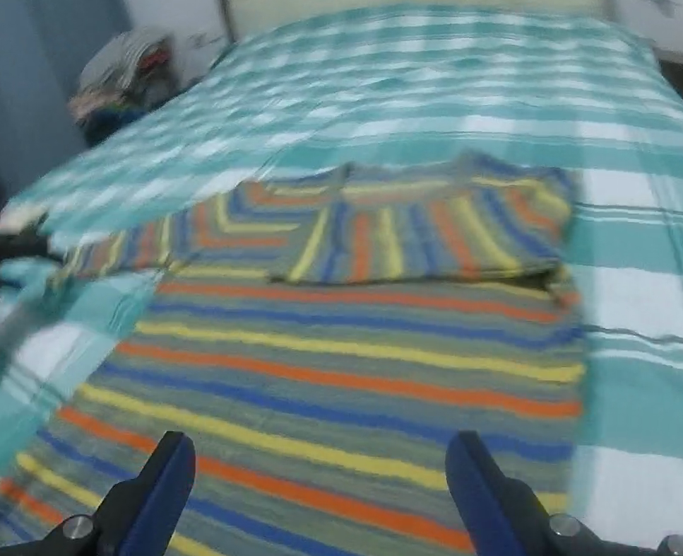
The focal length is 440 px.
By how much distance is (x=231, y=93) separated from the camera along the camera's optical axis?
1.423 m

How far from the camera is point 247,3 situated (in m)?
1.716

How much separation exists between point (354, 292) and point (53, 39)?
7.905ft

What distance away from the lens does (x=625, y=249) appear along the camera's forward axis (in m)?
0.307

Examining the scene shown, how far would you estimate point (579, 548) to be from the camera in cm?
6.2

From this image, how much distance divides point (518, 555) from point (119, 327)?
0.407m

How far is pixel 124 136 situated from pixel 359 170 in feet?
3.833

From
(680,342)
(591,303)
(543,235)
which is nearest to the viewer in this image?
(680,342)

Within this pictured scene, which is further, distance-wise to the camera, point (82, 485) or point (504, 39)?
point (504, 39)

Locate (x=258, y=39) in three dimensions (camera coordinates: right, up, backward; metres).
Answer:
(-0.346, 1.052, -1.689)

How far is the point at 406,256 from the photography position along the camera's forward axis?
13.94 inches

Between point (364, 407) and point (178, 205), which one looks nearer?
point (364, 407)

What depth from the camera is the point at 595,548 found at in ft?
0.200

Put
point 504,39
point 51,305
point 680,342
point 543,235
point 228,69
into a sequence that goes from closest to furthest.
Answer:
point 680,342, point 543,235, point 51,305, point 504,39, point 228,69

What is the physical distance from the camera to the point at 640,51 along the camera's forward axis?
945mm

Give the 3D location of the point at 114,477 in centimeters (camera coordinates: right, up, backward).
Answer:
(-14.9, -12.8, -23.5)

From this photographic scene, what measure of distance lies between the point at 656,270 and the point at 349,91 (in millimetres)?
876

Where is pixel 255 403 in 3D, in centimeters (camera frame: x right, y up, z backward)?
(-5.5, -8.0, -26.7)

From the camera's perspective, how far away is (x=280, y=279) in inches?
14.65

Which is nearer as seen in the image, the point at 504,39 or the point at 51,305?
the point at 51,305

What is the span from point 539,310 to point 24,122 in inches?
89.08

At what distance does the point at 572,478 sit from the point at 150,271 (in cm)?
44.9

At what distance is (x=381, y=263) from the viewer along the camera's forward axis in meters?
0.352
